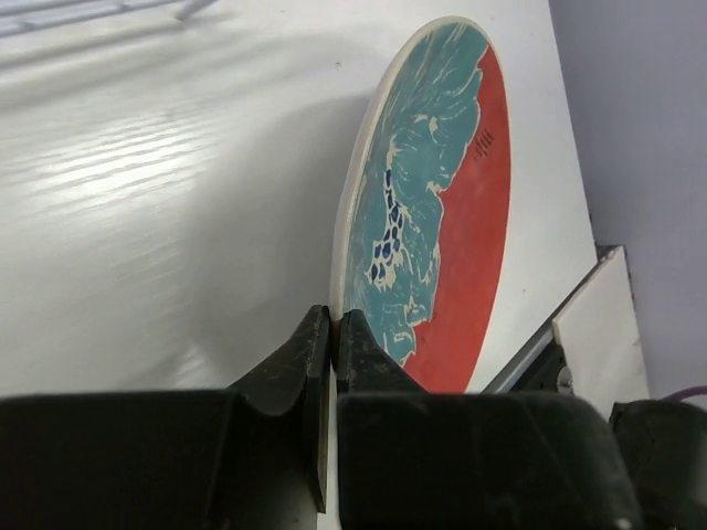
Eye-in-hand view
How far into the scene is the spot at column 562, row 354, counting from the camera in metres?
0.393m

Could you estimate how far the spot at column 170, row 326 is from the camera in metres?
0.172m

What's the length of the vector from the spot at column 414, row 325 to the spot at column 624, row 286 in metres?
0.394m

